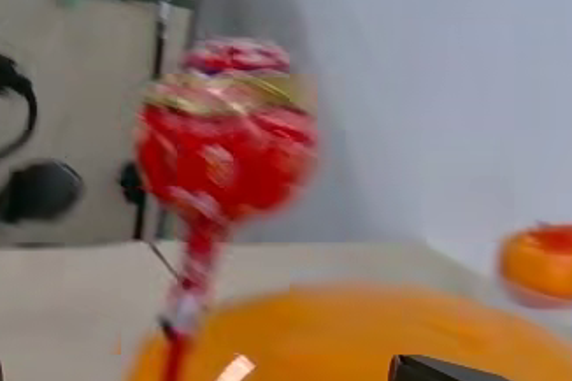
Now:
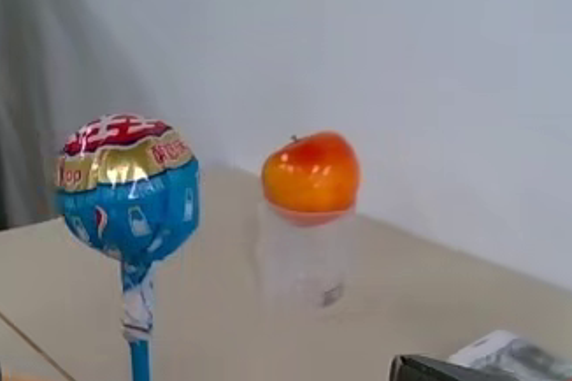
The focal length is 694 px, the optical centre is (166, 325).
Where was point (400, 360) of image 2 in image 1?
on the gripper
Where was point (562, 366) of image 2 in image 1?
out of view
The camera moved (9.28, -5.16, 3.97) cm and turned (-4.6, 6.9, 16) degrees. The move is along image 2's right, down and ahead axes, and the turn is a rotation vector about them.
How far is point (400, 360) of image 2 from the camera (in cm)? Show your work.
Same point in image 1: it moves with the camera, so can't triangulate
Depth ≈ 10.3 cm
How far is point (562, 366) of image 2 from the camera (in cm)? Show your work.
Same point in image 1: out of view, so can't triangulate
Depth ≈ 44.8 cm
